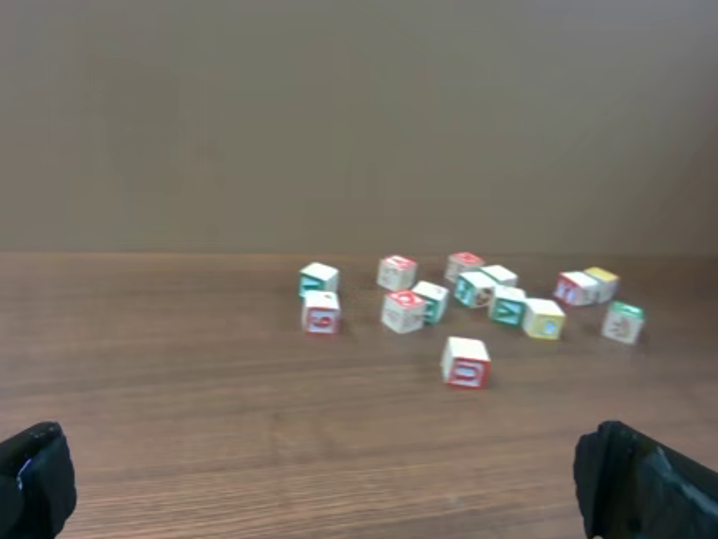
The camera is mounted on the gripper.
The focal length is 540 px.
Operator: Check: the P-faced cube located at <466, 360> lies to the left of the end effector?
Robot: No.
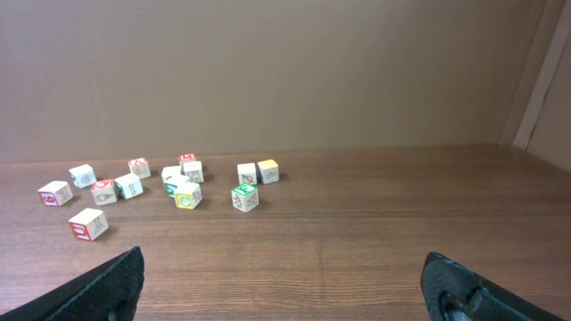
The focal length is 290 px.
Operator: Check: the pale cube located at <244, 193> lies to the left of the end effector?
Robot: Yes.
